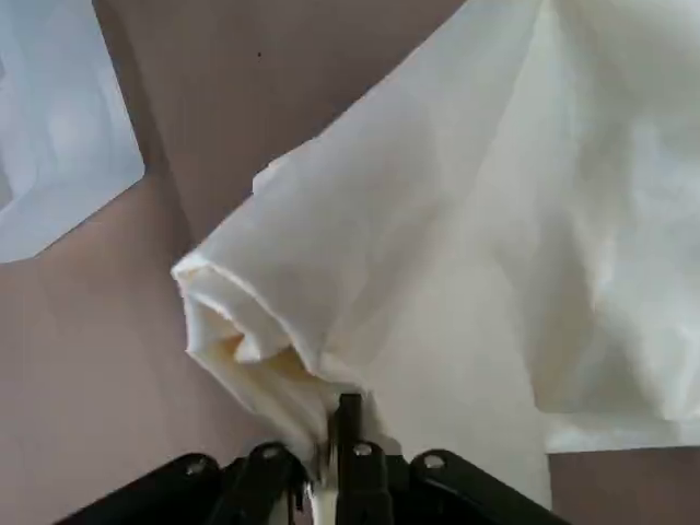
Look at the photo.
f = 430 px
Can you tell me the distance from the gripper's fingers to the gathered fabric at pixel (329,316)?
47 millimeters
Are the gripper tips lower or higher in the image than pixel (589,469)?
higher
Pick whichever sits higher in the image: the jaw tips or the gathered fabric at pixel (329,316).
the gathered fabric at pixel (329,316)
